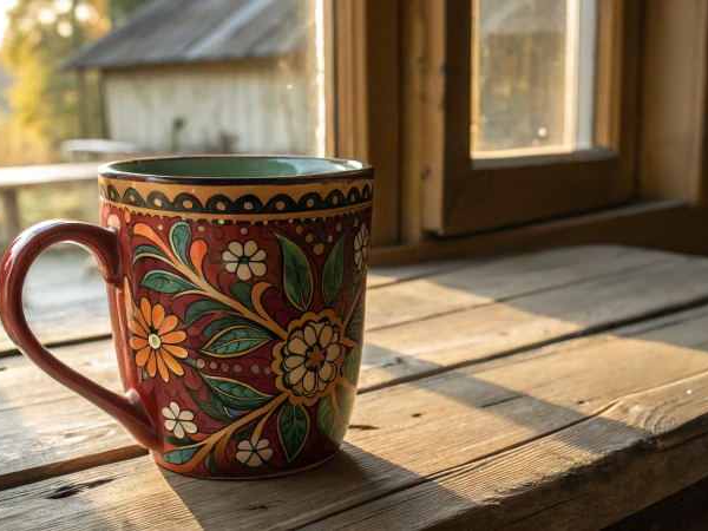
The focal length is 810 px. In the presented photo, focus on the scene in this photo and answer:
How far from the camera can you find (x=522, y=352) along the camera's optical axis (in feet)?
2.09

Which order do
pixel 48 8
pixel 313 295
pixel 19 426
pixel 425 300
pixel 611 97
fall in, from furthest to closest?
pixel 48 8
pixel 611 97
pixel 425 300
pixel 19 426
pixel 313 295

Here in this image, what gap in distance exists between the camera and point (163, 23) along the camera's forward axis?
484 centimetres

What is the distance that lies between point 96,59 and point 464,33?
14.7ft

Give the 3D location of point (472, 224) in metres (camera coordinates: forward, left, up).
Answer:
(0.99, -0.15, 0.05)

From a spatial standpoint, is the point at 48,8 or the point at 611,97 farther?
the point at 48,8

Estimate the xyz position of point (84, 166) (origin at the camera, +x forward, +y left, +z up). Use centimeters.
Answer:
(389, 128, 47)

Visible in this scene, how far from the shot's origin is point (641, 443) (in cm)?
48

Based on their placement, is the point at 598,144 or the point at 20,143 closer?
the point at 598,144

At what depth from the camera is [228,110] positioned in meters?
3.60

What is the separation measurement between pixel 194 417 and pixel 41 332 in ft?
1.14

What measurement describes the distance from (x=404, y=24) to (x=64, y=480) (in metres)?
0.68

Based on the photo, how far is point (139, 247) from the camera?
0.38 metres

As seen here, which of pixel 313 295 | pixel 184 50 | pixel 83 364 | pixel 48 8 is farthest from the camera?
pixel 48 8

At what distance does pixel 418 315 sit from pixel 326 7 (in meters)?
0.40

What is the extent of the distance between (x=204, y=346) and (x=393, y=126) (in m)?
0.61

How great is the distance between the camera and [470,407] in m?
0.52

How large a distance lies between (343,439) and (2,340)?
341mm

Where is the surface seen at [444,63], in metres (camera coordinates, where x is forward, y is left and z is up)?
(0.92, -0.10, 0.23)

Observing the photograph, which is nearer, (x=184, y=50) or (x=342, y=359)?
(x=342, y=359)

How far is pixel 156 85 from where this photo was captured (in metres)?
4.66

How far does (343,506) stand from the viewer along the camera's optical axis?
0.39 metres

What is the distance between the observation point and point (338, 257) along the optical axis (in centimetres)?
39
